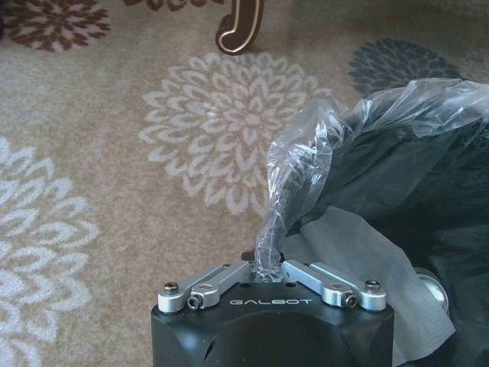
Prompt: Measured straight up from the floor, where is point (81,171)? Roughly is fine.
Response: 0.00 meters.

